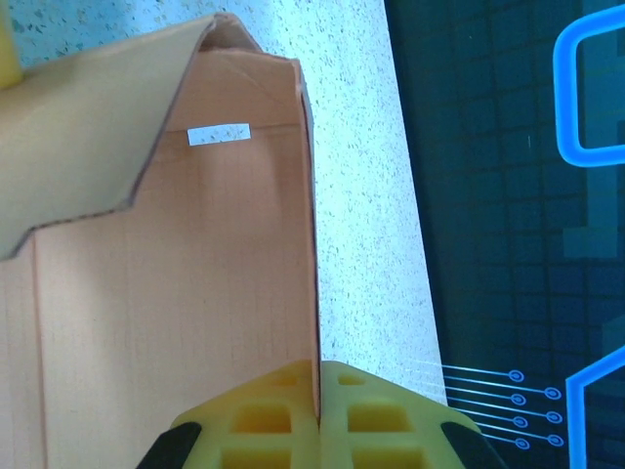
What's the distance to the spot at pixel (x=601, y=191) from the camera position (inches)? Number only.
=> 14.6
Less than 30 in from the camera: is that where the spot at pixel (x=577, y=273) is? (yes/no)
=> Yes.
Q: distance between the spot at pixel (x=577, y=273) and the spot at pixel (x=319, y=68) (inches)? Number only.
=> 13.6
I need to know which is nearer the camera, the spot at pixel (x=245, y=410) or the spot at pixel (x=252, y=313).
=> spot at pixel (x=245, y=410)
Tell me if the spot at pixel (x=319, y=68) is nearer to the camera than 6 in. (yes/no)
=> No.
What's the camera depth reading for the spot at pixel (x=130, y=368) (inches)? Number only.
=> 5.2
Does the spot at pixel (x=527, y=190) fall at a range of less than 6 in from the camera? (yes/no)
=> No.
